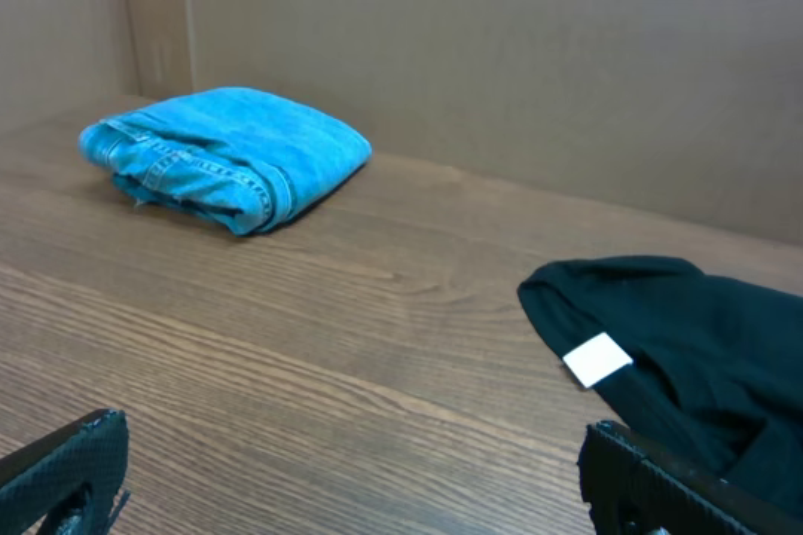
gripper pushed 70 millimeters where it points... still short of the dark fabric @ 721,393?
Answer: Yes.
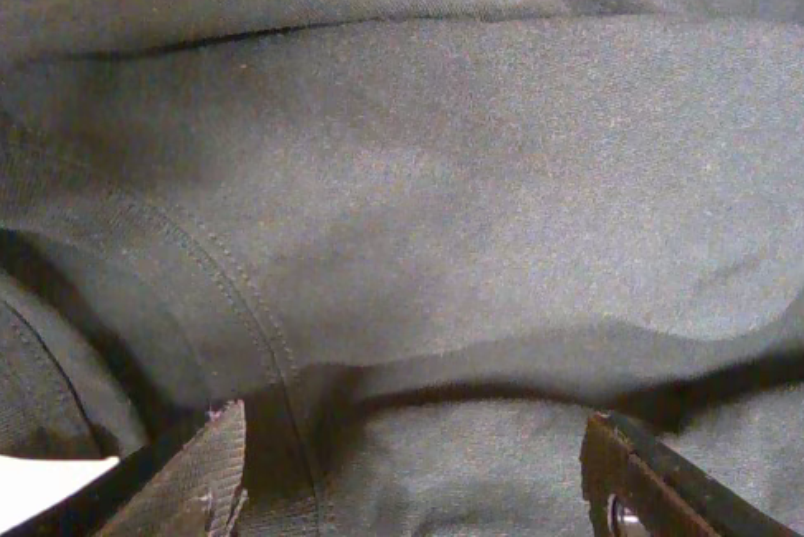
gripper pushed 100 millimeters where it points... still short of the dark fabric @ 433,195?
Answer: No.
